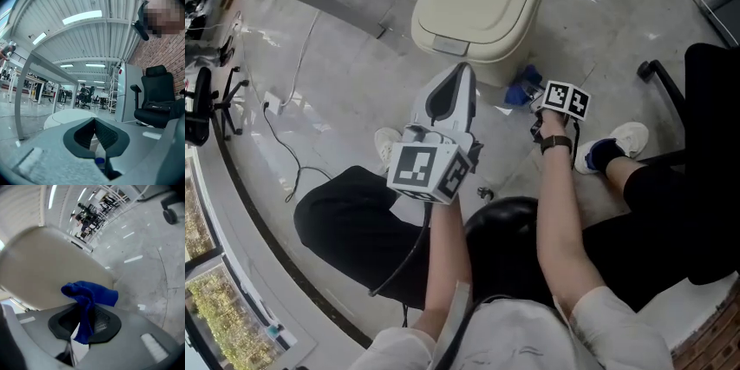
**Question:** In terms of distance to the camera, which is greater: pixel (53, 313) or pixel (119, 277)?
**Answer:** pixel (119, 277)

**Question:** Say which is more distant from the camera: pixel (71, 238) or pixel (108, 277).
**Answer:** pixel (71, 238)

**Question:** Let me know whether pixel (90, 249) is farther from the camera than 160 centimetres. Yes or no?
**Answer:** no

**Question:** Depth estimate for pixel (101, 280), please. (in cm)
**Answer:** 19.9 centimetres

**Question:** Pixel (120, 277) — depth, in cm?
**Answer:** 22.4 centimetres

